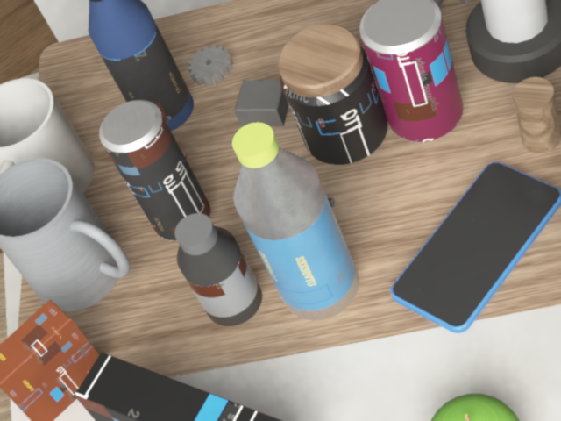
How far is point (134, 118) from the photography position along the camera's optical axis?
3.394 ft

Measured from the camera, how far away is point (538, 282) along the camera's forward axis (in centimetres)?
100.5

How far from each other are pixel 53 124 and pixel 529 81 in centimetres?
40.5

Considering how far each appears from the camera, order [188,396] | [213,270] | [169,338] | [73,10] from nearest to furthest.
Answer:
[188,396] → [213,270] → [169,338] → [73,10]

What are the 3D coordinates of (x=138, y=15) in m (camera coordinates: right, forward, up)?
(-0.120, 1.109, 0.166)

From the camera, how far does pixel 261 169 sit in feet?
3.00

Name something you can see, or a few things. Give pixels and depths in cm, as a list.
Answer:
- bottle (216, 271): 100.0 cm
- jar (332, 94): 105.2 cm

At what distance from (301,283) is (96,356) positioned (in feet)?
0.60

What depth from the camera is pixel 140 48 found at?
3.674ft

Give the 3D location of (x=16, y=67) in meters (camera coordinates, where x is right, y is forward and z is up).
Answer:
(-0.448, 2.210, 0.242)

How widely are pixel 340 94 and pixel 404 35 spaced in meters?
0.07

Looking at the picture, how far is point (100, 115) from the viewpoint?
1.24 meters

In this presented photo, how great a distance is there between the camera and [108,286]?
110.8cm

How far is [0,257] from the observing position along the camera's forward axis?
2399 mm

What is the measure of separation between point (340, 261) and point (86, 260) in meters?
0.22

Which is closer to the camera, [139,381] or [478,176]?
[139,381]

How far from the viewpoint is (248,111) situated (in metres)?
1.16

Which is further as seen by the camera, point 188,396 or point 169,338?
point 169,338
